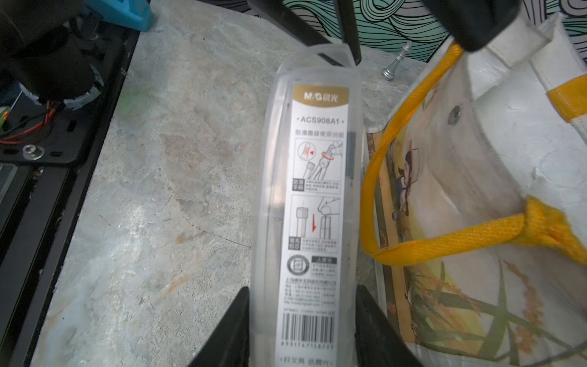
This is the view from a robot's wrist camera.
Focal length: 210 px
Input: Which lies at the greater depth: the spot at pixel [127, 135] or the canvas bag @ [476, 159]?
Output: the spot at pixel [127, 135]
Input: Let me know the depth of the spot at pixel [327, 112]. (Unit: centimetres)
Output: 8.1cm
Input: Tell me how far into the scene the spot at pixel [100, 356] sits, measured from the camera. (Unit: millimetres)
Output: 176mm
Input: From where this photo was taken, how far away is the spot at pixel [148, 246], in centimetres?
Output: 21.9cm
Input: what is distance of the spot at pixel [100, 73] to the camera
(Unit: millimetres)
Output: 268mm
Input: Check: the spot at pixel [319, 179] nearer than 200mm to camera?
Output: yep
